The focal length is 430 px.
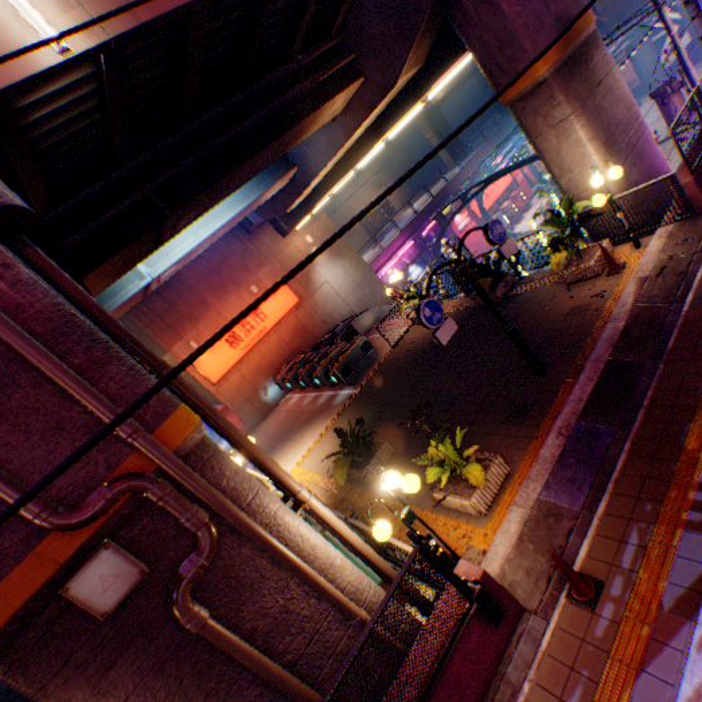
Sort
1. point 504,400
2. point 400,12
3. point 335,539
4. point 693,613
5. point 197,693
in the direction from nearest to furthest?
point 693,613, point 197,693, point 504,400, point 400,12, point 335,539

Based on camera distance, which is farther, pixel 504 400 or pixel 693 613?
pixel 504 400

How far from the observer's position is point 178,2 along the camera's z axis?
6.78 metres

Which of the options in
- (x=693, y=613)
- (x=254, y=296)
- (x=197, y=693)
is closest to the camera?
(x=693, y=613)

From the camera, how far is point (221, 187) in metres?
10.9

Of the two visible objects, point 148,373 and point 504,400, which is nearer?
point 148,373

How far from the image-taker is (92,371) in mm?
5081

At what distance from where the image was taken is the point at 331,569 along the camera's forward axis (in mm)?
6166

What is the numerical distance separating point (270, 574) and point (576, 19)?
274 inches

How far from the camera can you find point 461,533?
7.38 metres

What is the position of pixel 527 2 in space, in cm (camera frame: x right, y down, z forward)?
(406, -798, 970)

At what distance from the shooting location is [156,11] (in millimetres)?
6619

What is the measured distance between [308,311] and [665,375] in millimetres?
19955

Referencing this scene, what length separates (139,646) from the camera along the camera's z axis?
16.4 feet

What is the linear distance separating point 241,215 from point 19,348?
13479mm

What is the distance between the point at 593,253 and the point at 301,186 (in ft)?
38.6

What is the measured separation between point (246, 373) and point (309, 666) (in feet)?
60.1

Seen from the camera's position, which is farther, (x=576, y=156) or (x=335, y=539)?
(x=335, y=539)

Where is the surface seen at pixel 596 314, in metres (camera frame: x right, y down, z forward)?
(5.55, -0.83, 9.43)

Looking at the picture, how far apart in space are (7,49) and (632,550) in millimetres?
10229

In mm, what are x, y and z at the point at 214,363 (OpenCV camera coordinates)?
(-6897, 656, 22313)

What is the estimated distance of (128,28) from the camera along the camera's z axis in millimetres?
6408

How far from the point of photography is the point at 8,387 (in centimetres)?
472
